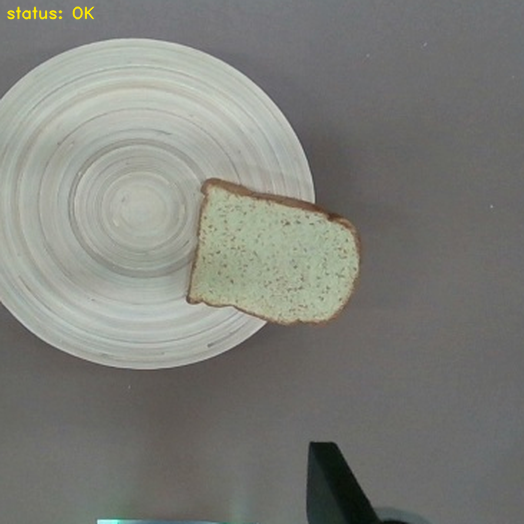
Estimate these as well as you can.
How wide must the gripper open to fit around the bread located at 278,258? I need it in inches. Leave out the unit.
5.5
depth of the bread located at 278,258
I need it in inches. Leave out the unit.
18.8
